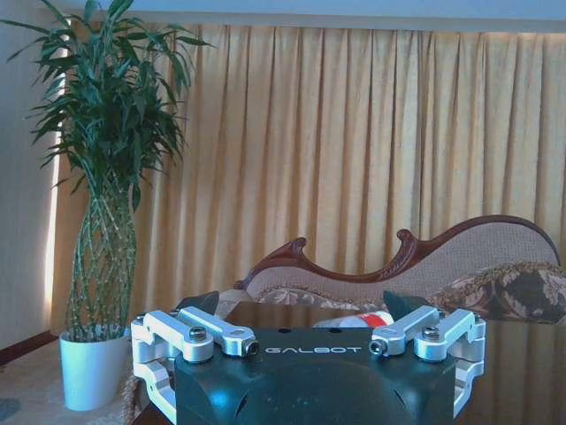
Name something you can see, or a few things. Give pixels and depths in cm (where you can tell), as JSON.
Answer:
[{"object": "potted plant", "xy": [102, 222], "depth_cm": 172.8}, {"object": "bottle", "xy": [367, 320]}]

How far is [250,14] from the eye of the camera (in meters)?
2.298

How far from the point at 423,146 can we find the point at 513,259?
95.4 centimetres

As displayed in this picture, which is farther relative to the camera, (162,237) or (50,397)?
(162,237)

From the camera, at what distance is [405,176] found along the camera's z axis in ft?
7.534

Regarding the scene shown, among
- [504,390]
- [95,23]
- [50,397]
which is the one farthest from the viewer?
[95,23]

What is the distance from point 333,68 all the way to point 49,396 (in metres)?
2.559

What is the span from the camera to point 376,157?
2337mm

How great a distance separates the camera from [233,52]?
95.33 inches

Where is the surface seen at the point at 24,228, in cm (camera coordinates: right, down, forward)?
(-166.7, 7.6, 220.6)

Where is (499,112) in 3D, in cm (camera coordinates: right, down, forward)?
(145.4, -70.6, 233.8)

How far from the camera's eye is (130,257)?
186.3 cm

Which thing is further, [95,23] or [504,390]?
[95,23]

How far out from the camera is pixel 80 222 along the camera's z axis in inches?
94.77

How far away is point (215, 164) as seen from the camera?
2.421 metres

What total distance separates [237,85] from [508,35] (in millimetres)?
1882

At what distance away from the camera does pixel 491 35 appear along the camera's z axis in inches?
92.85

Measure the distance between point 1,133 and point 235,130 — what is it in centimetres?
138.1
